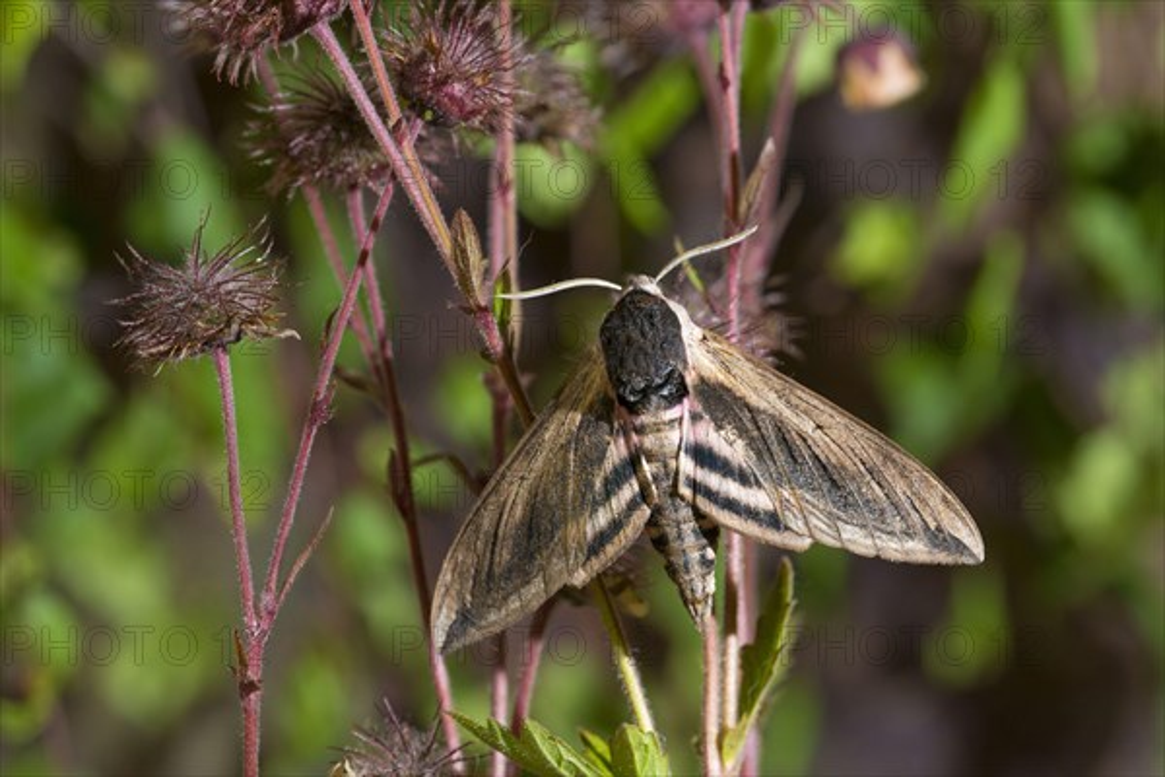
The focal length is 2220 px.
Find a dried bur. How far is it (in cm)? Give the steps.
Position in the image: (200, 300)
Opposite edges: (123, 325), (280, 269)
Span in pixels = √((280 - 123)² + (325 - 269)²) = 167 px
Real span ≈ 2.3 cm
Distance from the camera = focal length · real span / span in pixels = 2220 · 2.3 / 167 = 30.6 cm
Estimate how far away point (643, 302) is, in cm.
31.0
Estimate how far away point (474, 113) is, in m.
0.311
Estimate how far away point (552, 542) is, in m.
0.310
